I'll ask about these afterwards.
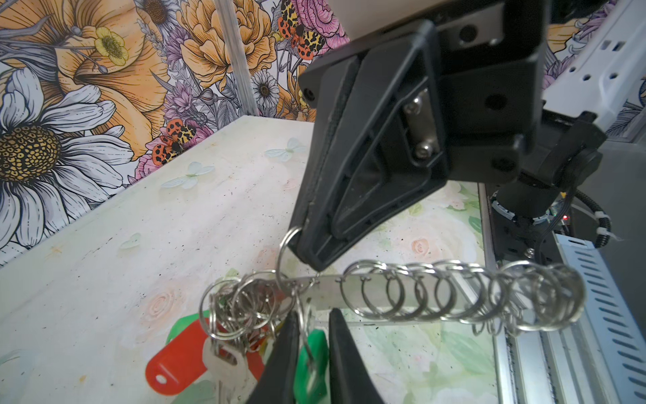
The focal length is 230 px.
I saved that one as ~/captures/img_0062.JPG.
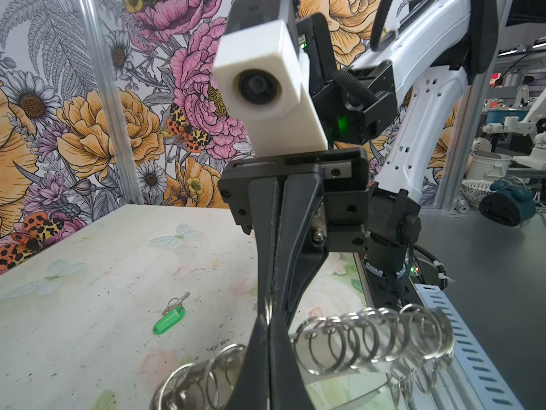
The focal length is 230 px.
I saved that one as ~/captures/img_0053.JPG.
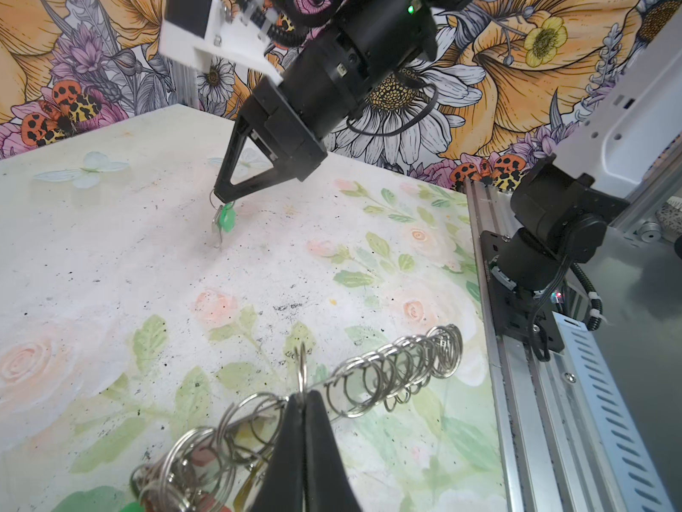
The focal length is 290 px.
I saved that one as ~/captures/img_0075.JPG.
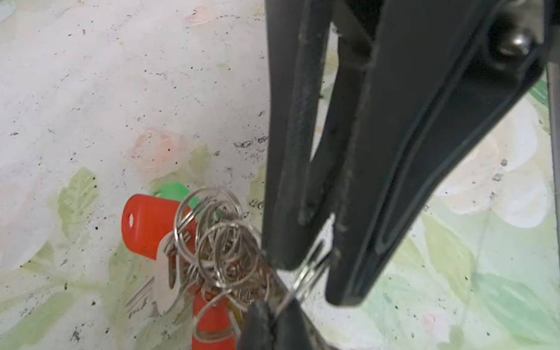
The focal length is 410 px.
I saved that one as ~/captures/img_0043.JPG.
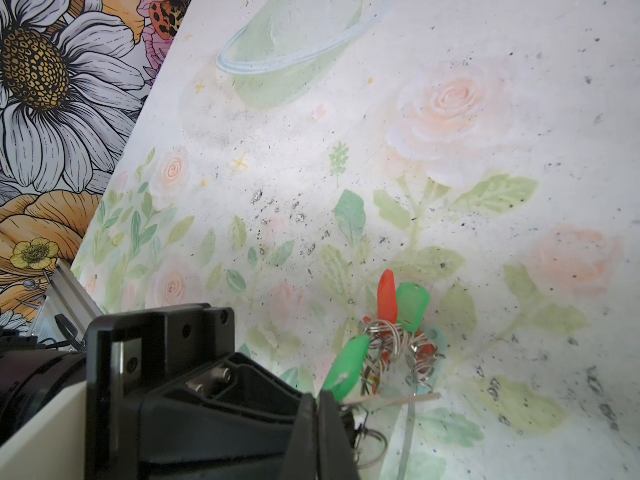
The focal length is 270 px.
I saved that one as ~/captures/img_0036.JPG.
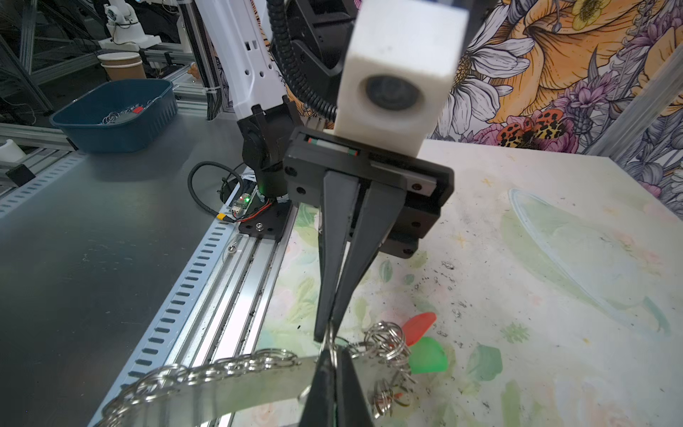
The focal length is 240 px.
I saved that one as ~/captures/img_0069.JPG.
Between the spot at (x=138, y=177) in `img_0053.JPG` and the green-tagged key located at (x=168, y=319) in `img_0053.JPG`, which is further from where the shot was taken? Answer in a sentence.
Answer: The spot at (x=138, y=177) in `img_0053.JPG` is more distant.
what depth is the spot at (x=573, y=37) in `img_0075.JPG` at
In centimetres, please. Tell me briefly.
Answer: About 51.5 centimetres from the camera.
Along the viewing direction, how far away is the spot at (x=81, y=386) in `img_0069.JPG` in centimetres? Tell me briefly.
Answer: 24.4 centimetres from the camera.
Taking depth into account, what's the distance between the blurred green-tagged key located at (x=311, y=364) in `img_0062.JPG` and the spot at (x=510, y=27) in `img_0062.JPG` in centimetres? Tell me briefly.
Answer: approx 12.8 centimetres
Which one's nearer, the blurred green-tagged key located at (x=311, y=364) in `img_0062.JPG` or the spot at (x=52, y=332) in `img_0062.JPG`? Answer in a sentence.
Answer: That would be the blurred green-tagged key located at (x=311, y=364) in `img_0062.JPG`.
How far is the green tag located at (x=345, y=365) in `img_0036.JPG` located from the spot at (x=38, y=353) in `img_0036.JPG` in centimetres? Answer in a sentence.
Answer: That's roughly 18.8 centimetres.
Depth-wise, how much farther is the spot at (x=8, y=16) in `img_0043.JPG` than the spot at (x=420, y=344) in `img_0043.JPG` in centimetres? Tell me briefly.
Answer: Roughly 19.3 centimetres farther from the camera.
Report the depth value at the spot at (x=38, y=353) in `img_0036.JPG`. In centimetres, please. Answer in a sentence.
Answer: I'd estimate 15.9 centimetres.
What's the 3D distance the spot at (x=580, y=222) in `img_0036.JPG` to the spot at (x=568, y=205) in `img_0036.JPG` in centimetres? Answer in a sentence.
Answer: I get 1.3 centimetres.
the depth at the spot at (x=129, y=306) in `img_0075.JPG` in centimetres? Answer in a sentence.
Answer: The camera is 26.3 centimetres from the spot at (x=129, y=306) in `img_0075.JPG`.
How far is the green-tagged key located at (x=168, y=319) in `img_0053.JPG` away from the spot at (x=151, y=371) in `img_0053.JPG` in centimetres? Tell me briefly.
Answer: About 6.8 centimetres.
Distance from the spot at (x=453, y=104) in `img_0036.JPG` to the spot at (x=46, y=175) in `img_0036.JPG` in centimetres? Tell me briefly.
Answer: About 64.2 centimetres, straight-line.
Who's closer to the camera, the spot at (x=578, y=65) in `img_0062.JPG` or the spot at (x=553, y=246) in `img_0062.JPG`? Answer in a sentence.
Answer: The spot at (x=578, y=65) in `img_0062.JPG` sits closer.
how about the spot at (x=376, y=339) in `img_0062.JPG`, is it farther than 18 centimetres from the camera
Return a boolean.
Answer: True
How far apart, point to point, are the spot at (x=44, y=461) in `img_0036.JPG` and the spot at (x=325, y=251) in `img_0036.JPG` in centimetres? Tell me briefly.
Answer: Around 21.0 centimetres, point to point.
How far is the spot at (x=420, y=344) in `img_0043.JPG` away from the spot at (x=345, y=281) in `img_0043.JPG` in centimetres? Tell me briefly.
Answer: About 18.2 centimetres.
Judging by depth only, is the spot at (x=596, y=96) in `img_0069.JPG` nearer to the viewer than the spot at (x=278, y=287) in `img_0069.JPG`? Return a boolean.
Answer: False
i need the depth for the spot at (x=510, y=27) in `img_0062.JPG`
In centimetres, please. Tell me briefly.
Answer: Looks like 7.5 centimetres.
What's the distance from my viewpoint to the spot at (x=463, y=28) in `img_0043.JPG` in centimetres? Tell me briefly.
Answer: Estimated at 6.5 centimetres.
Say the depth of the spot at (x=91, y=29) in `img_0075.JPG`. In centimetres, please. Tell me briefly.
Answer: Approximately 46.1 centimetres.
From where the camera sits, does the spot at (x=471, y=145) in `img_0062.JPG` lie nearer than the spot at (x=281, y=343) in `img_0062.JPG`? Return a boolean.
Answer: False
